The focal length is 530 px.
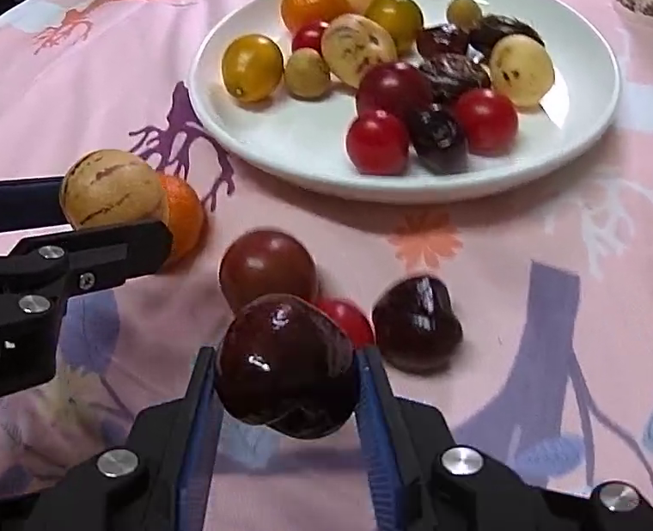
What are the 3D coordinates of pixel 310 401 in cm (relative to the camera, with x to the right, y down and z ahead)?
(-0.3, 2.7, 10.4)

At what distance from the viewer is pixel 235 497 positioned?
0.176 meters

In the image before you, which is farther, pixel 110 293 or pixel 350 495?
pixel 110 293

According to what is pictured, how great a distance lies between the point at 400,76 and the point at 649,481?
0.214 meters

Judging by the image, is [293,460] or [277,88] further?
[277,88]

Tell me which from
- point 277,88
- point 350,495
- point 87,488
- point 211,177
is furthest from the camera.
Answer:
point 277,88

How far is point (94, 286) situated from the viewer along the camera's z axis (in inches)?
5.49

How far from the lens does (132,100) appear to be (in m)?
0.346

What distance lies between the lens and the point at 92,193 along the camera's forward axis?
0.158 m

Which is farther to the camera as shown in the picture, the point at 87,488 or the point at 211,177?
the point at 211,177

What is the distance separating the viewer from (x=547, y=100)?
0.279m

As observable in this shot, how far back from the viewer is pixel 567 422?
17.7 centimetres

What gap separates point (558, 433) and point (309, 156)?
18.0cm

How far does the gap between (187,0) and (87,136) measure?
20.5 cm

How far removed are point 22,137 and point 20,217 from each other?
224mm

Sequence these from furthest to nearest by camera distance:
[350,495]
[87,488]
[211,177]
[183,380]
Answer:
[211,177] → [183,380] → [350,495] → [87,488]

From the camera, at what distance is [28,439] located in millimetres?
191

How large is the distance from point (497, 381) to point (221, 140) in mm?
166

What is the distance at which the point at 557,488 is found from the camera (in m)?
0.163

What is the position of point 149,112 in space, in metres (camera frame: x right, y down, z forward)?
(-0.119, -0.102, 0.331)

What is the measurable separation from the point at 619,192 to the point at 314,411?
0.687 feet

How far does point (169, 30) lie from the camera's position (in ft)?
1.339

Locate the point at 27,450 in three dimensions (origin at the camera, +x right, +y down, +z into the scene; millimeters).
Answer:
(-124, 80, 187)
